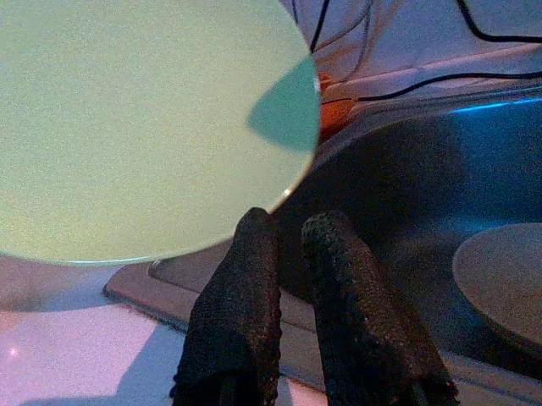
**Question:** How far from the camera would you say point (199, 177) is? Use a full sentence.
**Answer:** The depth of point (199, 177) is 6.7 in.

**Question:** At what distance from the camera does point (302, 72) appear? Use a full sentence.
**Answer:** The photo places point (302, 72) at a depth of 7.8 in.

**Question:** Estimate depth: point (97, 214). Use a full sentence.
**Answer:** In camera coordinates, point (97, 214) has a depth of 6.2 in.

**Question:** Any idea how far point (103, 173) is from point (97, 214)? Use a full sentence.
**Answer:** A straight line from point (103, 173) to point (97, 214) would be 0.9 in long.

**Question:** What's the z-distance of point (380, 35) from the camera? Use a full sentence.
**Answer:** From the lens, point (380, 35) is about 18.8 in away.

